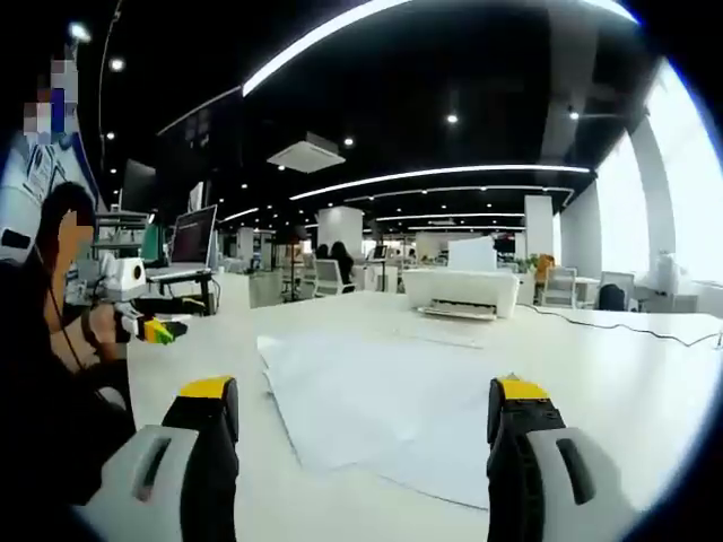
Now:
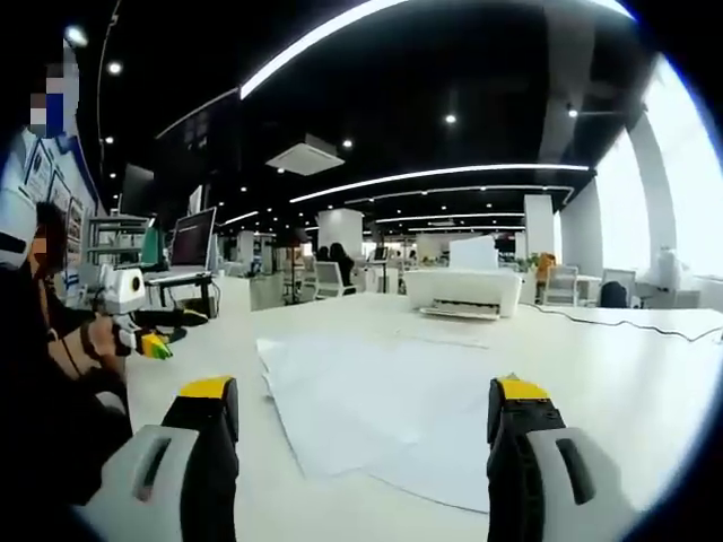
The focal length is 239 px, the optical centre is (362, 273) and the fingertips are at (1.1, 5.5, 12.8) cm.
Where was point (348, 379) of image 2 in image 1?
[347, 376]
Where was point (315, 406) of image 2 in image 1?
[314, 402]
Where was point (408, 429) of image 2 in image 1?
[406, 426]
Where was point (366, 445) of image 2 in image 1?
[365, 440]
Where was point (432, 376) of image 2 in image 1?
[429, 375]
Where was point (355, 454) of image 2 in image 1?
[354, 449]
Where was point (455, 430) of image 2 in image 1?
[453, 428]
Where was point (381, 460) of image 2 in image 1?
[380, 455]
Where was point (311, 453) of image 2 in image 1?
[310, 447]
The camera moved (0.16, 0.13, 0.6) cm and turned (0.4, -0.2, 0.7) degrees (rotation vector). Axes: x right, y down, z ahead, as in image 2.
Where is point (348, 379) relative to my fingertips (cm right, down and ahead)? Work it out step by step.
In image 1: (347, 376)
Lens distortion: small
Without the rotation = (347, 376) rotated by (-0.4, 0.2, -0.7) degrees = (349, 378)
Disparity in x = 349 − 348 = 1 px, too small to triangulate
Depth ≈ 34.1 cm
Right of the camera ≈ -2.1 cm
Down from the camera ≈ 16.3 cm
From the fingertips = (right, down, depth) − fingertips = (-2.1, 16.3, 34.1) − (1.1, 5.5, 12.8) = (-3.2, 10.8, 21.3) cm
If I closed now, would that point be between the fingertips? no
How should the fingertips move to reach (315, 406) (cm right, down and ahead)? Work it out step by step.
In image 1: (314, 402)
Lens distortion: too large to triangulate
Depth ≈ 26.3 cm
Right of the camera ≈ -6.0 cm
Down from the camera ≈ 16.7 cm
From the fingertips = (right, down, depth) − fingertips = (-6.0, 16.7, 26.3) − (1.1, 5.5, 12.8) = (-7.1, 11.2, 13.5) cm
If I closed now, would that point be between the fingertips? no
